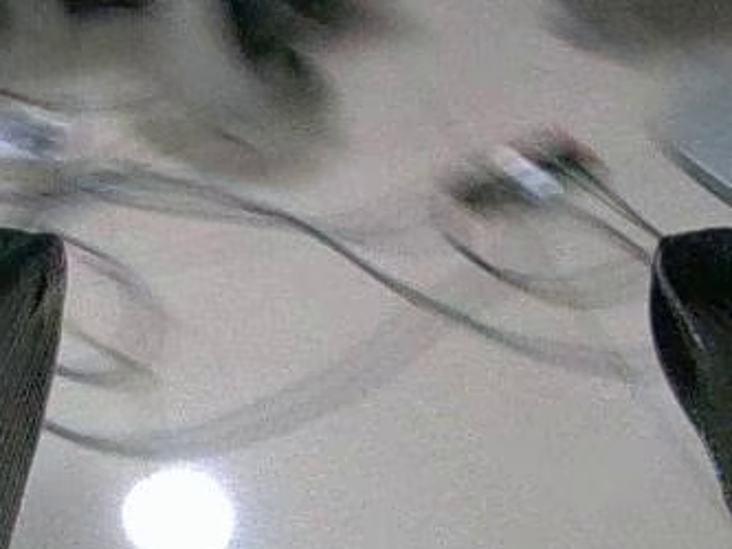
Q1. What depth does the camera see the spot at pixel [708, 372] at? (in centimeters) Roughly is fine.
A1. 10 centimeters

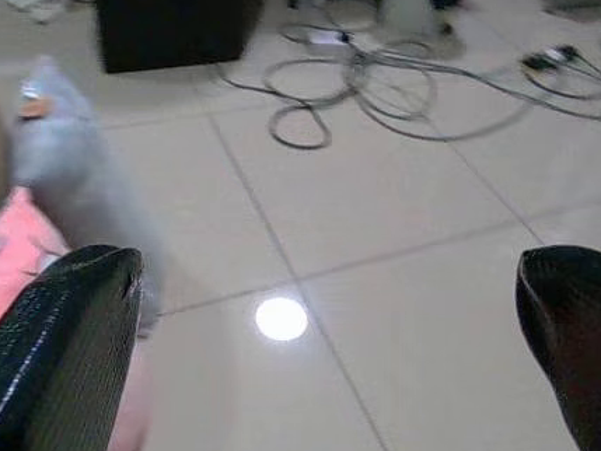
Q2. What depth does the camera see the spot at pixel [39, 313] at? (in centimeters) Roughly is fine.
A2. 7 centimeters

